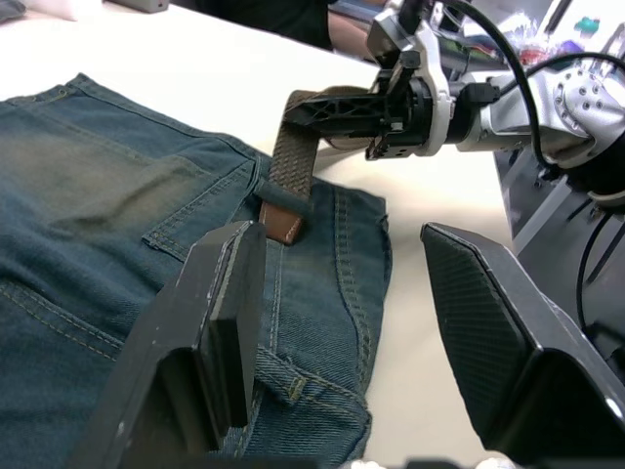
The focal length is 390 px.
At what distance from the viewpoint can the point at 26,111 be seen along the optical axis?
33.2 cm

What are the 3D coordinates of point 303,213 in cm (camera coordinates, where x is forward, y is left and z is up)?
(28.1, 0.6, 1.4)

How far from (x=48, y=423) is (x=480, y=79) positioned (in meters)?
0.338

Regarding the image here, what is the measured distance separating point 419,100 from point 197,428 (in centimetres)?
26.0

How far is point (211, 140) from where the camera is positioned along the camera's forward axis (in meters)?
0.350

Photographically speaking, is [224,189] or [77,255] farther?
[224,189]

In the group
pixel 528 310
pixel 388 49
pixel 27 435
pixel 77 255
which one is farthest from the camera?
pixel 388 49

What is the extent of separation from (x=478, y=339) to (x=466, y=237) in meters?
0.021

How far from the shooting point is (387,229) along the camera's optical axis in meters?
0.319

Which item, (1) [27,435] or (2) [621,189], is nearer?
(1) [27,435]

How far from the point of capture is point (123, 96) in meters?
0.384

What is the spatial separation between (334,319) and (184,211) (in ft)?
0.434

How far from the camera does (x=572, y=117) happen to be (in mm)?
285

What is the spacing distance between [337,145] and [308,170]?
59mm

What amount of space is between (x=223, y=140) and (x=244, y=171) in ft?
0.149

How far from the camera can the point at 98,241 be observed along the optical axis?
228 millimetres

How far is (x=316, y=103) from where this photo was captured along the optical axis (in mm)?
279

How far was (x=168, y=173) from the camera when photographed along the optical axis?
30.3 centimetres

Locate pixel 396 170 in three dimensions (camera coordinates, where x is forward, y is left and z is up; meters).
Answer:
(0.433, -0.096, 0.070)

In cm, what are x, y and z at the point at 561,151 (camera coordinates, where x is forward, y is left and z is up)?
(31.1, -20.5, 6.6)

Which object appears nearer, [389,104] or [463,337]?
[463,337]

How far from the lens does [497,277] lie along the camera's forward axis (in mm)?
67

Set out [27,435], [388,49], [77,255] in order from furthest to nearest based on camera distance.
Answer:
[388,49], [77,255], [27,435]
